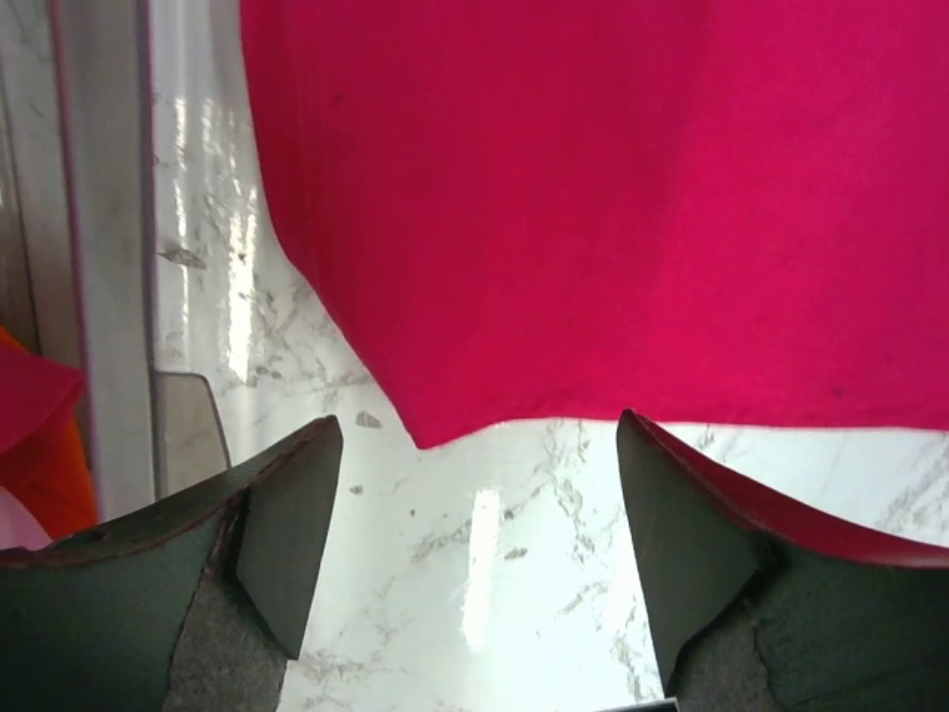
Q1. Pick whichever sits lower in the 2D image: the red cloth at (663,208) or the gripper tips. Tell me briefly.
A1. The gripper tips are lower in the 2D image.

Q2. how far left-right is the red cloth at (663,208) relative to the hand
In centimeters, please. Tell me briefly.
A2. Roughly 6.8 cm right.

